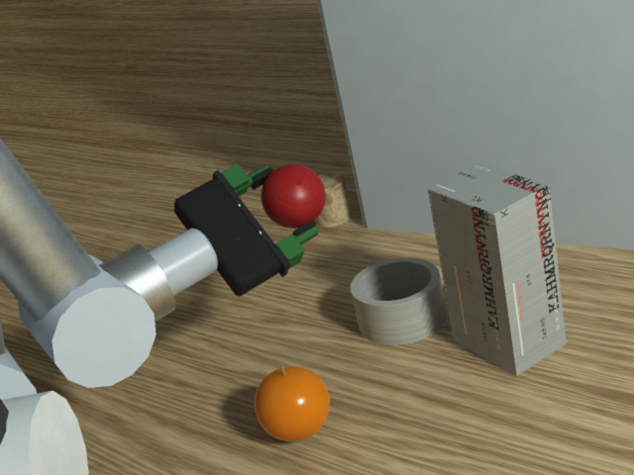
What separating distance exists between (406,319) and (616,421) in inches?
9.16

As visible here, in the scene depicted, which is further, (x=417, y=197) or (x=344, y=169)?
(x=344, y=169)

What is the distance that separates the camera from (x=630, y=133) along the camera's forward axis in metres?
0.98

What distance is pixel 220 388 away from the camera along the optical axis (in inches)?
38.55

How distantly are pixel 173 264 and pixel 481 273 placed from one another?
275 mm

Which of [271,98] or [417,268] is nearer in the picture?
[417,268]

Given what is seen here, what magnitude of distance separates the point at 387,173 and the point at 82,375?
1.613 ft

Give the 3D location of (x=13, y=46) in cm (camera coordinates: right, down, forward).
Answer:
(-79.4, -50.1, 254.1)

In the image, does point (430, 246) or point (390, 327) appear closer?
point (390, 327)

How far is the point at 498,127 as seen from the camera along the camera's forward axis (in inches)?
41.50

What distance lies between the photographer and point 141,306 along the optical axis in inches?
31.94

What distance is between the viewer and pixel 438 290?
98.1cm

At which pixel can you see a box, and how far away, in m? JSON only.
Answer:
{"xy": [499, 265], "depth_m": 0.845}

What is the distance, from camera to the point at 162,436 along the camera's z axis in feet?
3.04

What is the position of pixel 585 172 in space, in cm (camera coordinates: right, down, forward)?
(28.5, -6.9, 103.0)

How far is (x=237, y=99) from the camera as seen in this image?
1774 millimetres

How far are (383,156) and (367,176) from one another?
0.130ft

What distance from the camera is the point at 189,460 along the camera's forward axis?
2.914 ft
